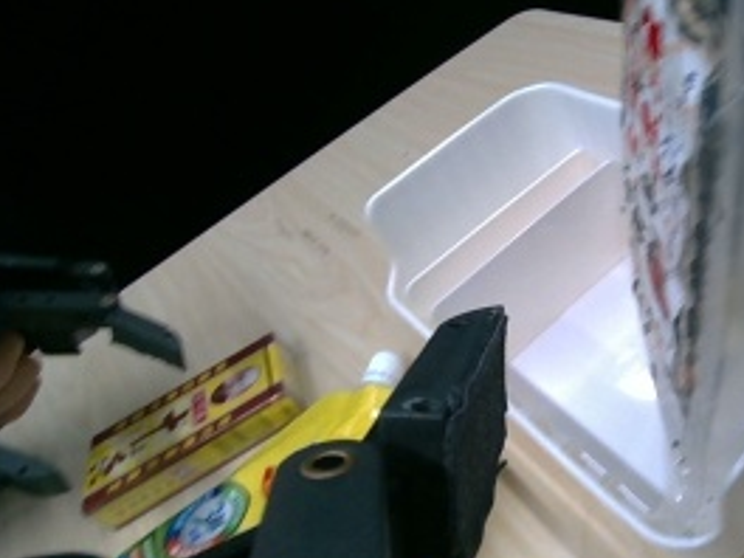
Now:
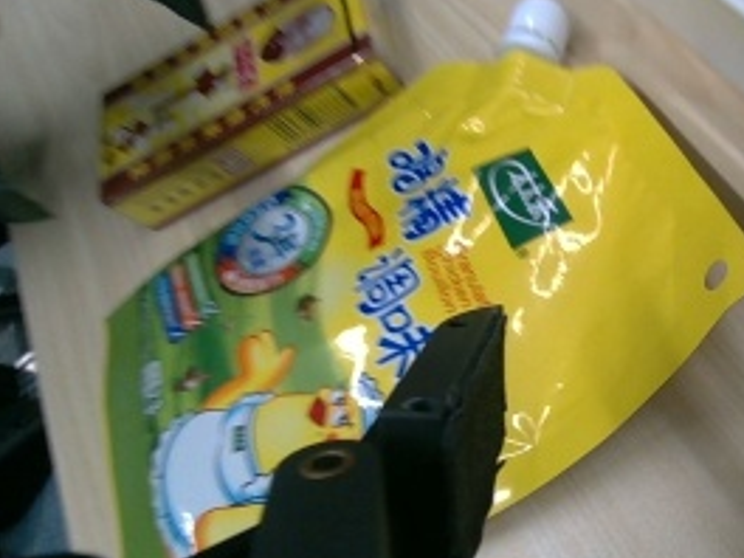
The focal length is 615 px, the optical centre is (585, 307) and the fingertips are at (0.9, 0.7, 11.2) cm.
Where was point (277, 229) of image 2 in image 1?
[212, 513]
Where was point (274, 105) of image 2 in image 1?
[217, 431]
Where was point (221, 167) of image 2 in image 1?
[175, 477]
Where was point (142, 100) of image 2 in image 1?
[121, 438]
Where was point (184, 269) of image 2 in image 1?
[140, 550]
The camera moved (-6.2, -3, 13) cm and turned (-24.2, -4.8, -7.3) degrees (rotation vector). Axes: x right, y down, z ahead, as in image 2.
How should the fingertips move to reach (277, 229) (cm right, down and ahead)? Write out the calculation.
In image 1: (212, 513)
Lens distortion: small, but the shift is too small to rely on once the turn is undone
Estimated depth ~ 20.4 cm
Right of the camera = (x - centre x) * depth / focal length = (277 - 585) * 20.4 / 615 = -10.2 cm
Down from the camera = (y - centre y) * depth / focal length = (229 - 307) * 20.4 / 615 = -2.6 cm
From the fingertips = (right, down, depth) - fingertips = (-10.2, -2.6, 20.4) - (0.9, 0.7, 11.2) = (-11.1, -3.3, 9.2) cm
Between the fingers? no
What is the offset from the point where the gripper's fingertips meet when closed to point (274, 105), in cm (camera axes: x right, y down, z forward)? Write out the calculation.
In image 1: (217, 431)
Lens distortion: small, but the shift is too small to rely on once the turn is undone
Estimated depth ~ 21.7 cm
Right of the camera = (x - centre x) * depth / focal length = (274 - 585) * 21.7 / 615 = -11.0 cm
Down from the camera = (y - centre y) * depth / focal length = (105 - 307) * 21.7 / 615 = -7.1 cm
From the fingertips = (right, down, depth) - fingertips = (-11.0, -7.1, 21.7) - (0.9, 0.7, 11.2) = (-11.9, -7.8, 10.5) cm
Between the fingers? no
